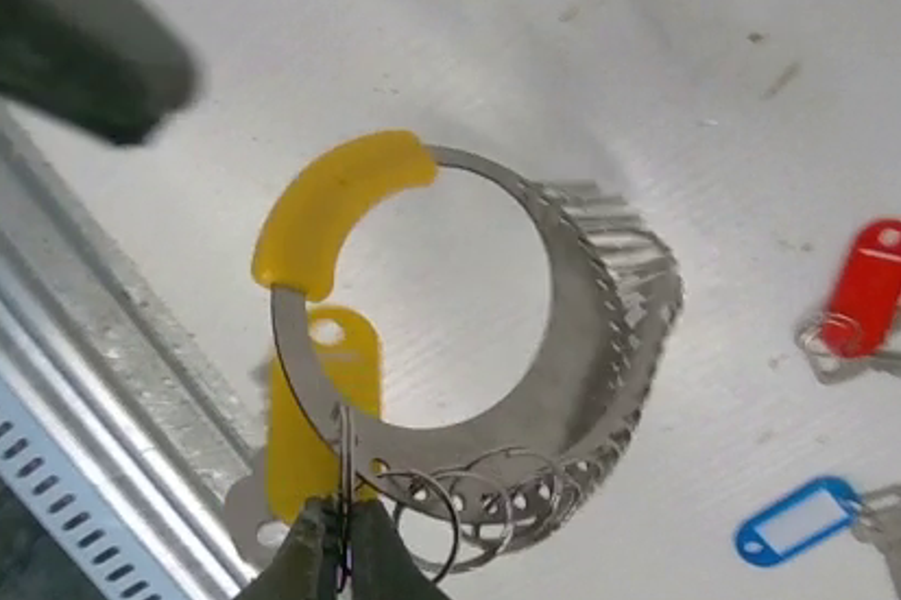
Input: Jaw opening for the red-tagged key at (878, 273)? I need it in meters.
Output: 0.021
Input: Report the depth value at the yellow segment at (363, 171). I need it in meters.
Output: 0.199
Input: Need the red-tagged key at (878, 273)'s length. I need it in meters.
Output: 0.049
